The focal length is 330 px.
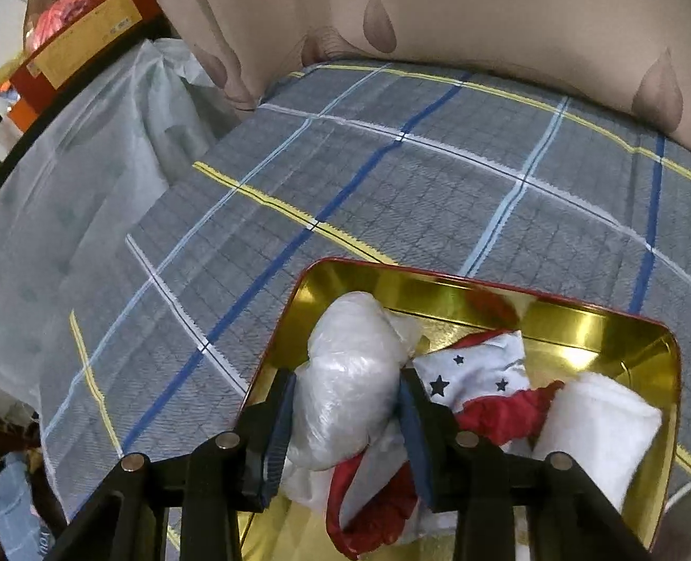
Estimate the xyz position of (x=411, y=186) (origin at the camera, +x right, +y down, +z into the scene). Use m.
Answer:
(0.045, -0.065, 0.215)

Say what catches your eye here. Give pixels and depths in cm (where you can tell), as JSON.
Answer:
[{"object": "gold tin", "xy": [628, 359]}, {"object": "folded white towel", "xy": [596, 428], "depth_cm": 7.9}, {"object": "starred white cloth", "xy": [480, 370], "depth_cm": 11.5}]

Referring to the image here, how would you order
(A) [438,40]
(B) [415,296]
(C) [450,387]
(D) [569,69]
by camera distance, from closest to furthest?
1. (C) [450,387]
2. (B) [415,296]
3. (D) [569,69]
4. (A) [438,40]

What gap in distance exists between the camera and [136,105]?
1.665 feet

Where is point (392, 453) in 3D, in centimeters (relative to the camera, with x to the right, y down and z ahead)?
(1.6, 5.9, 10.0)

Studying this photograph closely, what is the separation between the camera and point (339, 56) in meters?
0.364

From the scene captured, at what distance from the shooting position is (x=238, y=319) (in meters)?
0.199

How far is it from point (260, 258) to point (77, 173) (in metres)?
0.608

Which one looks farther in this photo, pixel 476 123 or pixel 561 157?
pixel 476 123

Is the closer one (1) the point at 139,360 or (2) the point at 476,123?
(1) the point at 139,360

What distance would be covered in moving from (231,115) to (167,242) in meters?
0.573

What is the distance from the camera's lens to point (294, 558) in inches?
4.65

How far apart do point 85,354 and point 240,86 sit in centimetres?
40.9

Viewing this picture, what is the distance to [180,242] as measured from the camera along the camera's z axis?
259 millimetres

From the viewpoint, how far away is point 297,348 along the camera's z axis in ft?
0.463

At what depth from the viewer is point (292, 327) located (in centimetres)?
14.0

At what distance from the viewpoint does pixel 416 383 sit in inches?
3.98

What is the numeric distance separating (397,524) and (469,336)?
0.081 m
